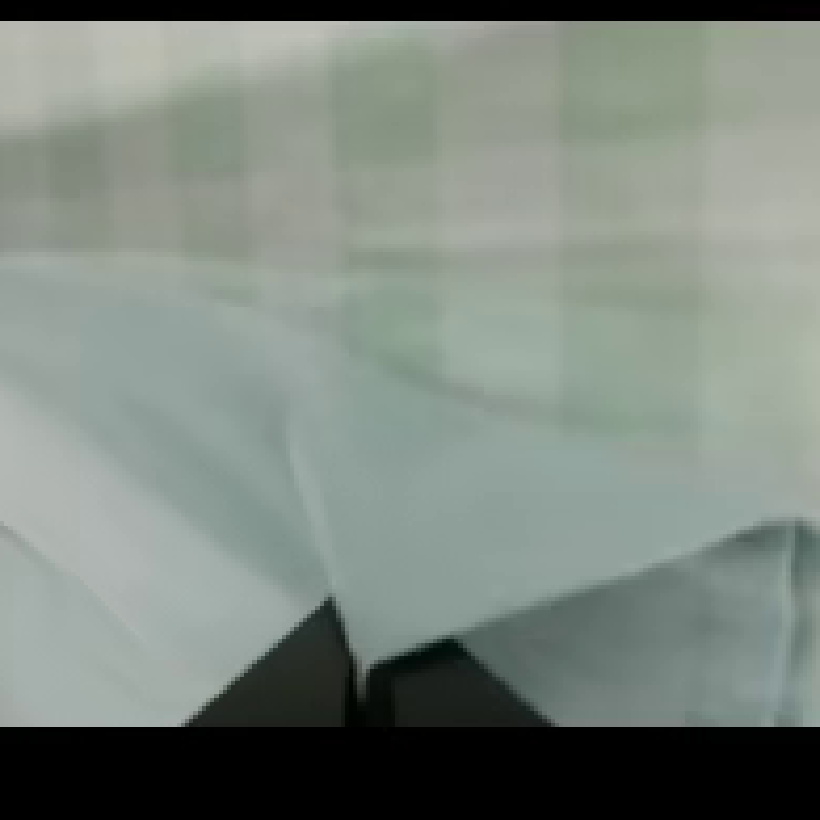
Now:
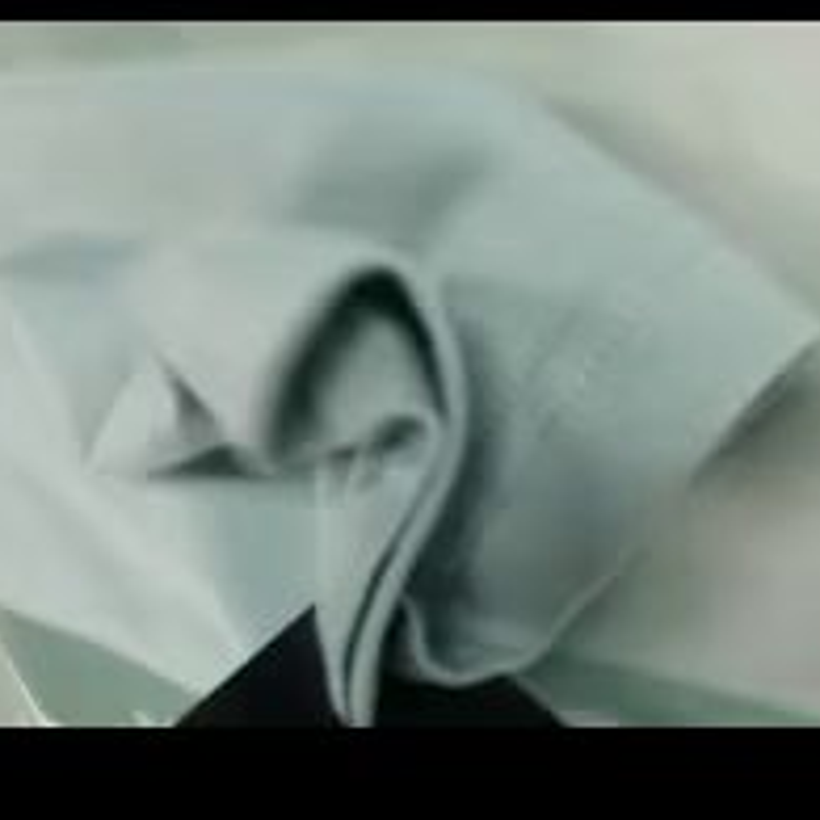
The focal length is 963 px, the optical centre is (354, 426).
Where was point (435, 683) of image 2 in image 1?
on the gripper
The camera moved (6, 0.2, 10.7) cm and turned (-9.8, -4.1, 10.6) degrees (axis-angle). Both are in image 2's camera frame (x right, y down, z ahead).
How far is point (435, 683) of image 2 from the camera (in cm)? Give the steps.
Match in image 1: it moves with the camera, so can't triangulate
Depth by eye ≈ 14.5 cm
